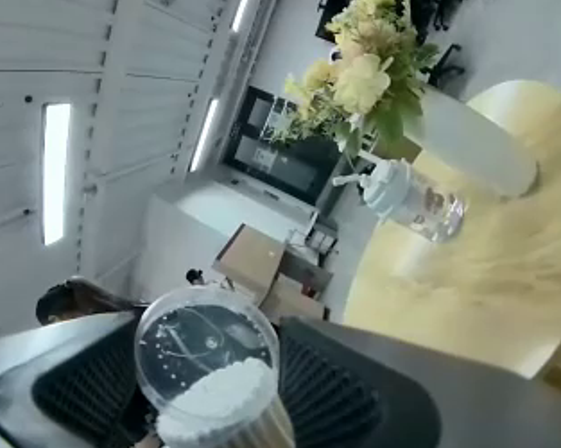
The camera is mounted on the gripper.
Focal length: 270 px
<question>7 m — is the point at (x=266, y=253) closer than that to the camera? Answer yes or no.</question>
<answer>yes</answer>
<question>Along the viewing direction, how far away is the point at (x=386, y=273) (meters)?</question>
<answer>around 0.58 m</answer>
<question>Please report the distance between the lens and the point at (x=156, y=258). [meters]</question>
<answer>around 4.00 m</answer>
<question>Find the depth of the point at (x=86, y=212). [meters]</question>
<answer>around 2.46 m</answer>
